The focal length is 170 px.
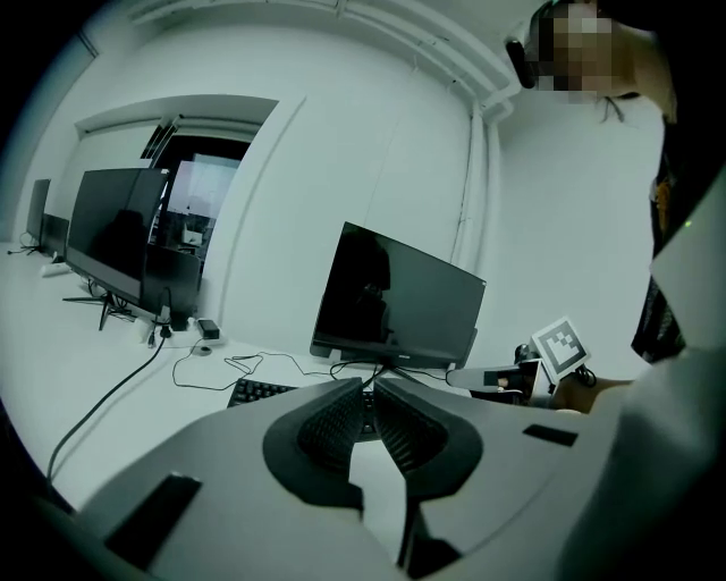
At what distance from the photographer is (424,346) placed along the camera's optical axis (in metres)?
0.578

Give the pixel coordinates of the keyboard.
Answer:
(260,393)

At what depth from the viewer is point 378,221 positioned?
729 millimetres

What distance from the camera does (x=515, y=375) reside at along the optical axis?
16.2 cm

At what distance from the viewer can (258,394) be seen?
11.57 inches

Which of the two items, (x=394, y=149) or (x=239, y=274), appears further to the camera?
(x=394, y=149)

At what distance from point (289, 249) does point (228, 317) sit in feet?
1.187

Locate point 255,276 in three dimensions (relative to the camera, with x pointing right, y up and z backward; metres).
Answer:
(-0.413, 0.058, -0.587)

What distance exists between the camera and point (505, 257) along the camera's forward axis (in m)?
0.855

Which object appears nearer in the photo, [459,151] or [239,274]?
[239,274]

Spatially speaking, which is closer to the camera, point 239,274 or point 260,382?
point 260,382

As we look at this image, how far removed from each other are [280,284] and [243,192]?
1.275 feet

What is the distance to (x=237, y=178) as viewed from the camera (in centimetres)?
50.0

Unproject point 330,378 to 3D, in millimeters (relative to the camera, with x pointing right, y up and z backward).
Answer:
(-106, -271, -497)

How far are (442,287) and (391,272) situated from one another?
0.206m

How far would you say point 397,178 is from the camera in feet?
2.421

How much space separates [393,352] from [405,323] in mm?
103

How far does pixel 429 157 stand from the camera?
2.582ft
